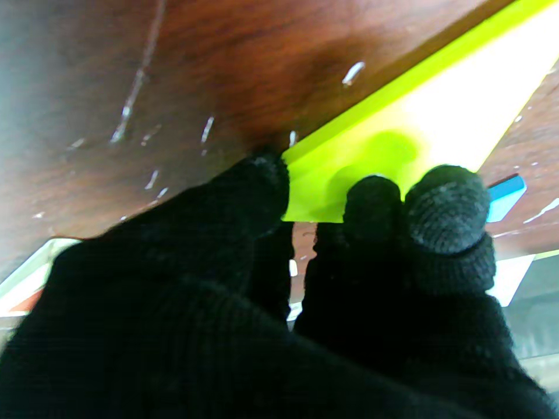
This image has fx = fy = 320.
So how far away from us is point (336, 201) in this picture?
approx. 0.127 metres
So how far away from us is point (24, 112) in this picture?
approx. 0.083 metres
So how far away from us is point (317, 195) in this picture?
approx. 0.122 metres
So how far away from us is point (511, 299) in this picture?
approx. 0.503 metres
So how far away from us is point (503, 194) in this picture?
approx. 0.164 metres
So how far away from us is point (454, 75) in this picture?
approx. 0.082 metres
